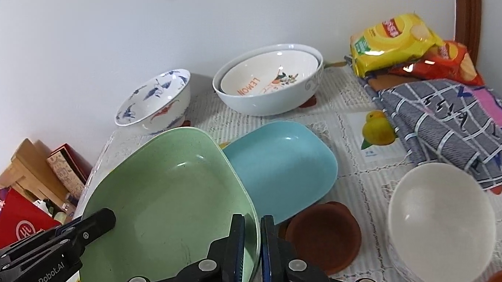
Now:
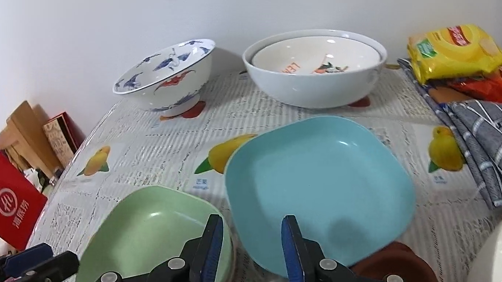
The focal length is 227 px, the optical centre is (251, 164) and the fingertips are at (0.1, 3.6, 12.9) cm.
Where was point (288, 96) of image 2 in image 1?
[251, 110]
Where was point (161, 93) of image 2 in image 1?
[156, 121]
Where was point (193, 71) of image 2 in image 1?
[177, 100]
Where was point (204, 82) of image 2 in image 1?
[187, 106]
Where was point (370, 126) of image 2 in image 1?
[312, 122]
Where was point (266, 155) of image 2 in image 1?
[237, 157]
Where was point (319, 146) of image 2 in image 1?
[273, 144]
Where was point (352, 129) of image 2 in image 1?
[295, 128]
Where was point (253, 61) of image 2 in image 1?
[221, 85]
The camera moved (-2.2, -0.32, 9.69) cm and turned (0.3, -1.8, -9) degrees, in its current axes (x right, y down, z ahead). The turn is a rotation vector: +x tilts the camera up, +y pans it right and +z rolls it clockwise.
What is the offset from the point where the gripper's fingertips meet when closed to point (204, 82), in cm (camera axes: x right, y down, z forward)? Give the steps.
In image 1: (187, 106)
Lens distortion: small
With the camera's turn undone = (187, 106) rotated by (-0.3, 1.8, 9) degrees = (204, 99)
Disparity in y = 99 - 82 = 17 px
Pixels from centre = 99 - 164 = -65 px
Depth = (focal length * move down - pixels from centre * move ahead) / disparity = (227 * (-0.32) - (-65) * 9.69) / 17 = (-72.64 - (-629.85)) / 17 = 557.21 / 17 = 32.8 cm
Right of the camera ≈ -7.3 cm
Down from the camera ≈ -12.8 cm
Offset = (right, down, depth) - fingertips = (-7.3, -12.8, 32.8) - (0.1, 3.6, 12.9) = (-7.4, -16.4, 19.9) cm
Would the fingertips close on that exact spot? no
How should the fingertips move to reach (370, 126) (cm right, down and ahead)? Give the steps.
In image 1: (312, 122)
Lens distortion: too large to triangulate
Depth ≈ 22.7 cm
Right of the camera ≈ 13.3 cm
Down from the camera ≈ -4.3 cm
Offset = (right, down, depth) - fingertips = (13.3, -4.3, 22.7) - (0.1, 3.6, 12.9) = (13.2, -7.9, 9.8) cm
Would the fingertips close on that exact spot? no
